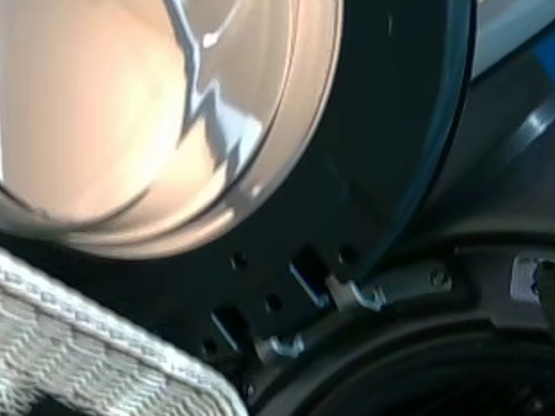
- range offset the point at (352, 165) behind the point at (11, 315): 66 millimetres
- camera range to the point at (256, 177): 387 millimetres
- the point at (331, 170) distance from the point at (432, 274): 89 millimetres
